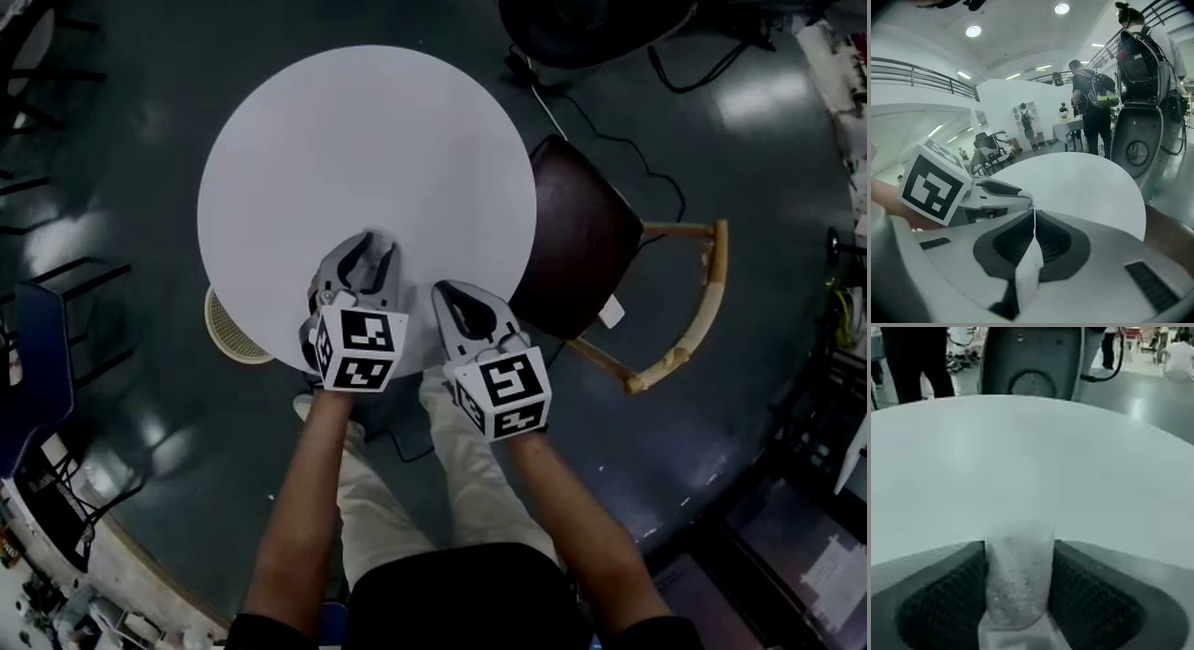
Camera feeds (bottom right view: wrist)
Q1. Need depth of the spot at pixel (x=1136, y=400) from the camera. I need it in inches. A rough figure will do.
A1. 101 inches

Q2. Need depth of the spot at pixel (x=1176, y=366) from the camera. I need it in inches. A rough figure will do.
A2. 125 inches

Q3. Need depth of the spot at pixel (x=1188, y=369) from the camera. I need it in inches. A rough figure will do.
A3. 123 inches

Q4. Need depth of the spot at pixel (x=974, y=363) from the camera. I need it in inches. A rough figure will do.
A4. 148 inches

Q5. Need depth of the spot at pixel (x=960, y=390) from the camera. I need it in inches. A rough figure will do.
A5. 102 inches

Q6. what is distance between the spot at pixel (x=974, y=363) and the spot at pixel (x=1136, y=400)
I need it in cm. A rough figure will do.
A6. 290 centimeters

